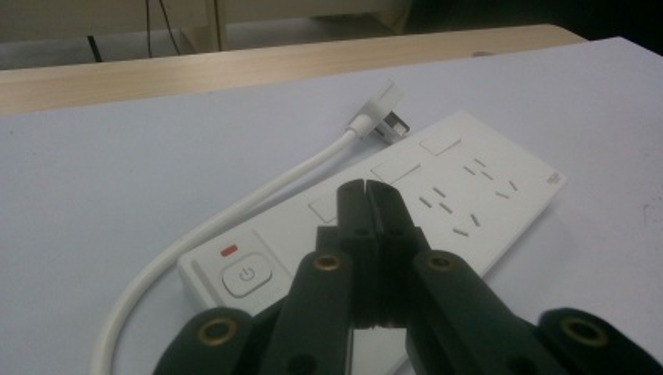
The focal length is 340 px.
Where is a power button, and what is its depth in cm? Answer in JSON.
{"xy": [247, 274], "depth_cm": 13.5}
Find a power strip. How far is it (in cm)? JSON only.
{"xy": [477, 188], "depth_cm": 19.3}
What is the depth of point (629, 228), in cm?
22.4
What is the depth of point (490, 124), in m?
0.286
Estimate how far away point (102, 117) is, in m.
0.225
